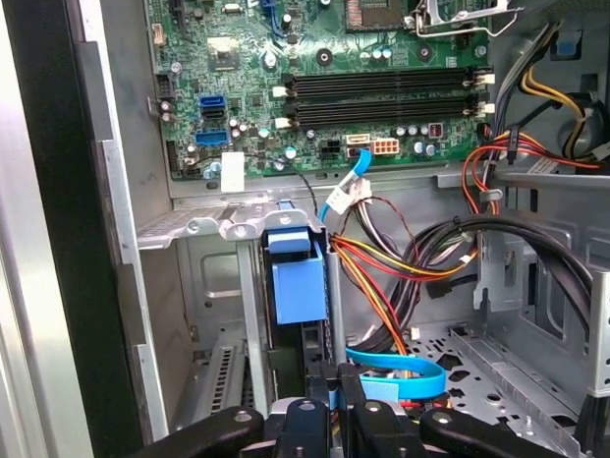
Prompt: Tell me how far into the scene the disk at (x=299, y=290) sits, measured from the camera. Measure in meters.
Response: About 0.161 m.

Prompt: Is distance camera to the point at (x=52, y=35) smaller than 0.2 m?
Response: Yes.

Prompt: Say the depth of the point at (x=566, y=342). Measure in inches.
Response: About 9.4 in.

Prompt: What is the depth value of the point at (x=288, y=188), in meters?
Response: About 0.304 m.

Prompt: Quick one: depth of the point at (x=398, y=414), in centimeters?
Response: About 11.4 cm.

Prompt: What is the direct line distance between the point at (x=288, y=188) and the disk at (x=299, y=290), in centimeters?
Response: About 15.4 cm.

